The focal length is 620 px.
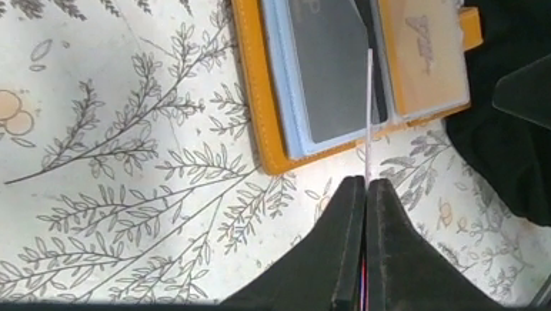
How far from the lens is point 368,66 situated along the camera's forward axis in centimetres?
30.3

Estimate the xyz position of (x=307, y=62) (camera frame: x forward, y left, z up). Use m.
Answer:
(0.279, -0.015, 0.043)

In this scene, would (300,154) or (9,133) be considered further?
(300,154)

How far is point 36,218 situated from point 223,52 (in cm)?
9.6

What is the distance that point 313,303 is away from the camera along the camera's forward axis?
0.077 meters

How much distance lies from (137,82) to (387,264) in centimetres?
17.0

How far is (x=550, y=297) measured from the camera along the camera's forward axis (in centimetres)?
44.2

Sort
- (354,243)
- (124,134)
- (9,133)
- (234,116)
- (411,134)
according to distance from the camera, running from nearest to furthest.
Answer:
1. (354,243)
2. (9,133)
3. (124,134)
4. (234,116)
5. (411,134)

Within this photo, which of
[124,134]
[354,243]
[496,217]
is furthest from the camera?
[496,217]

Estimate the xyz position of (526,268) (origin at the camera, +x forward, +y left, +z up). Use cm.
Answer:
(42.3, -17.9, -8.2)

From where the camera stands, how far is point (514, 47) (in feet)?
1.220

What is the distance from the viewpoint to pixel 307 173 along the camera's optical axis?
29.4 cm

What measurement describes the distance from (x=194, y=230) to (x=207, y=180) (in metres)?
0.020

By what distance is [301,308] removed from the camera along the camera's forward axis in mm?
76

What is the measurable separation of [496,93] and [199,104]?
0.402 feet

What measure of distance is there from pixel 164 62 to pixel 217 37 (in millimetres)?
27

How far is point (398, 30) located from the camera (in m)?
0.317

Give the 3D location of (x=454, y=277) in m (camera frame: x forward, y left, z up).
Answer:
(0.085, -0.025, -0.017)

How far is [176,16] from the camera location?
0.250 m

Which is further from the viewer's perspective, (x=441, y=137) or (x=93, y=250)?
(x=441, y=137)

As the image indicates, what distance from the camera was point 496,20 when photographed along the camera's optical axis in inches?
14.70

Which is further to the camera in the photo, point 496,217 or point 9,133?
point 496,217

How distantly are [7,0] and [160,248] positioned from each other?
10.3cm
